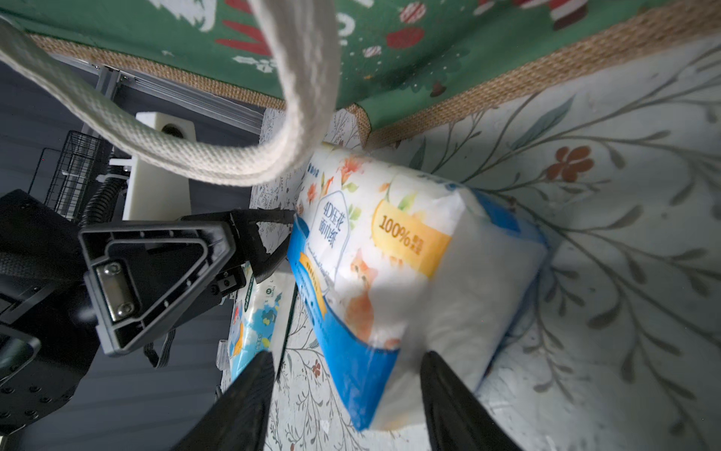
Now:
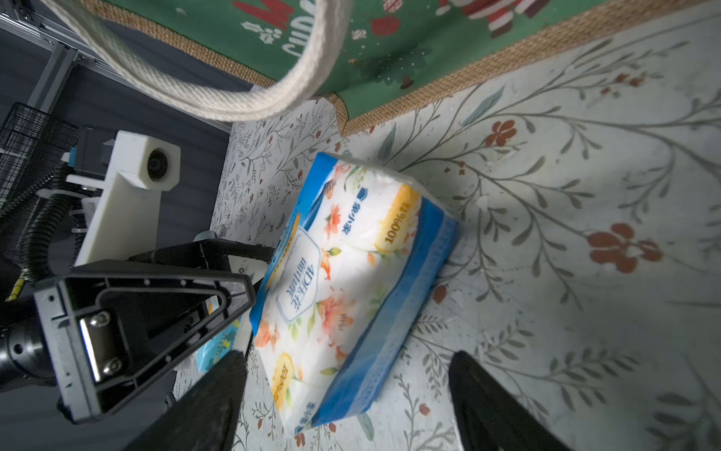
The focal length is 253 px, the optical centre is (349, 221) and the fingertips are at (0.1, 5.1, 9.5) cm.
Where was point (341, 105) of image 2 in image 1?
[363, 114]
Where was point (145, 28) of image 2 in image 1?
[145, 67]
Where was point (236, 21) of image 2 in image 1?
[227, 56]
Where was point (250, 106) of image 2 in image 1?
[239, 169]
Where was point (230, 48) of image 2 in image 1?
[232, 77]
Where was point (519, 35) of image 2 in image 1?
[599, 24]
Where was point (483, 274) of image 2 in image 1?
[543, 356]
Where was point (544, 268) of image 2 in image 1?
[641, 373]
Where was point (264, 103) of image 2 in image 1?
[253, 167]
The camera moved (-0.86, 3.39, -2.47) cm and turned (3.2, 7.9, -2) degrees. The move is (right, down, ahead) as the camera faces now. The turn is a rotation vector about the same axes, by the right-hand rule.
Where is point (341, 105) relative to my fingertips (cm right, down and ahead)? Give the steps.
In image 1: (363, 114)
Lens distortion: small
With the camera's turn undone = (363, 114) rotated by (-3.2, -7.9, 2) degrees = (332, 130)
Disparity in y = 130 - 105 = 25 px
Pixels from centre = 130 - 221 = -91 px
Depth = (focal length · move down - pixels from centre · move ahead) / disparity = (253 · 3.39 - (-91) · (-2.47)) / 25 = (857.67 - 224.77) / 25 = 632.9 / 25 = 25.3 cm
Right of the camera ≈ -0.8 cm
Down from the camera ≈ -10.9 cm
Offset = (right, down, depth) - fingertips = (-0.8, -10.9, 25.3) - (0.1, 5.1, 9.5) = (-0.9, -16.0, 15.8) cm
Is that point where the fingertips would close? no
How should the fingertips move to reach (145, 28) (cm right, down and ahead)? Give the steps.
In image 1: (145, 67)
Lens distortion: small
With the camera's turn undone = (145, 67) rotated by (-3.2, -7.9, 2) degrees = (95, 59)
Disparity in x = 95 - 145 = -50 px
Pixels from centre = 95 - 349 = -254 px
Depth = (focal length · move right - pixels from centre · move ahead) / disparity = (253 · (-0.86) - (-254) · (-2.47)) / (-50) = (-217.58 - 627.38) / (-50) = -844.96 / (-50) = 16.9 cm
Right of the camera ≈ -13.7 cm
Down from the camera ≈ -12.1 cm
Offset = (right, down, depth) - fingertips = (-13.7, -12.1, 16.9) - (0.1, 5.1, 9.5) = (-13.8, -17.2, 7.4) cm
Is that point where the fingertips would close? no
